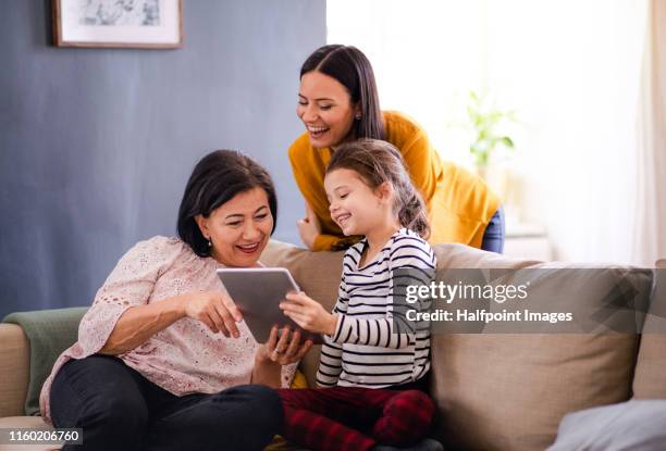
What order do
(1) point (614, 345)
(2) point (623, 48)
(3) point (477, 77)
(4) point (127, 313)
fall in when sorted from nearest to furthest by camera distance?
(1) point (614, 345) < (4) point (127, 313) < (2) point (623, 48) < (3) point (477, 77)

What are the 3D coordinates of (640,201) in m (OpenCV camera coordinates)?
(1.44, -0.11, 4.54)

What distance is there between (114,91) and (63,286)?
0.73m

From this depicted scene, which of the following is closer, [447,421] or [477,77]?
[447,421]

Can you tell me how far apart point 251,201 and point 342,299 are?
1.05 ft

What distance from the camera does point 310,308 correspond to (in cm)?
199

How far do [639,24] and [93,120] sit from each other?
2.58m

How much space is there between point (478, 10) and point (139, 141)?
2.51 metres

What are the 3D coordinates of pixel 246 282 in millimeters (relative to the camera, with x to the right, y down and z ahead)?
(-180, 117, 2012)

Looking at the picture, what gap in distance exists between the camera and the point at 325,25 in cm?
388

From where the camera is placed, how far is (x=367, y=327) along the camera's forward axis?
2039 mm

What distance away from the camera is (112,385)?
205 cm

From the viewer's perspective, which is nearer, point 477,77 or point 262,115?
point 262,115

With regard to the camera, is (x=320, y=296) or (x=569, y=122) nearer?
(x=320, y=296)

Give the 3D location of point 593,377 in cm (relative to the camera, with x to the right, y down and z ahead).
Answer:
(49, 29, 182)

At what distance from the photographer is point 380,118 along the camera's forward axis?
260 centimetres

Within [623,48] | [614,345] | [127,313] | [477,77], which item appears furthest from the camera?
[477,77]

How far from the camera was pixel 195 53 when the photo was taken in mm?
3680

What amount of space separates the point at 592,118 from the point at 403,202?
287 centimetres

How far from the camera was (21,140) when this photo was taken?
341 cm

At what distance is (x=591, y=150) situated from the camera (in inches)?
191

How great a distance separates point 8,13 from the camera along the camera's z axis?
3.36 metres

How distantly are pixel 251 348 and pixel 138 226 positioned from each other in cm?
141
